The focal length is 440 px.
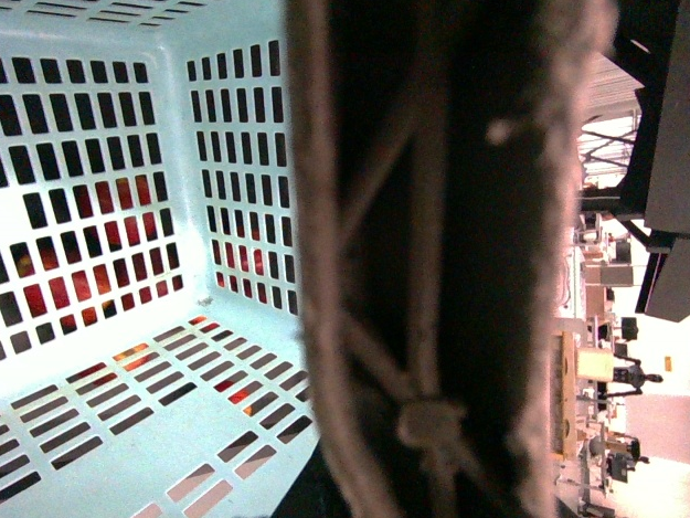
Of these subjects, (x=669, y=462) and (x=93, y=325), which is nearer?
(x=669, y=462)

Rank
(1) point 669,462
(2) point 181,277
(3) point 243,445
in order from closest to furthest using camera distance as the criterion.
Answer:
1. (1) point 669,462
2. (3) point 243,445
3. (2) point 181,277

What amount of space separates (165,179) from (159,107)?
4.7cm

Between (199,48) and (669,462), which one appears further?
(199,48)

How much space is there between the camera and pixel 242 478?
8.23 inches

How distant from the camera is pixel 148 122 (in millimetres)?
286

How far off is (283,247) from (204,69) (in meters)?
0.124

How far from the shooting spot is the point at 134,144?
284 millimetres

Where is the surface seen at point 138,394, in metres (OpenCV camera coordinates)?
(-0.126, 0.083, 0.267)

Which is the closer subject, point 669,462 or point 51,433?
point 669,462

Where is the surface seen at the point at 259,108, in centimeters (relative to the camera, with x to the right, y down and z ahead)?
(-4.8, -8.5, 25.0)

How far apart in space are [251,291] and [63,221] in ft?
0.414

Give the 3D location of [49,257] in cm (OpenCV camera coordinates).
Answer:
(-17.1, -0.1, 25.3)

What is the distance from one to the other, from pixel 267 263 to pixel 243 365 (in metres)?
0.065

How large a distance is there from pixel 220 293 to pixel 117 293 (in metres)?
0.074

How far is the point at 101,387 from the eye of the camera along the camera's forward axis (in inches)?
10.75

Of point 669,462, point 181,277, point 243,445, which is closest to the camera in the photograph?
point 669,462

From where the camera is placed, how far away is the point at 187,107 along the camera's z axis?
0.949 ft

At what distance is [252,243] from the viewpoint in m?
0.293

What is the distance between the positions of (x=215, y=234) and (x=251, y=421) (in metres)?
0.137

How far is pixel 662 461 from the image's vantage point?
0.074m

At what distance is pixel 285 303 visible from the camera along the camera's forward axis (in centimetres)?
28.4

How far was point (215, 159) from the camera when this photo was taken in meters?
0.288
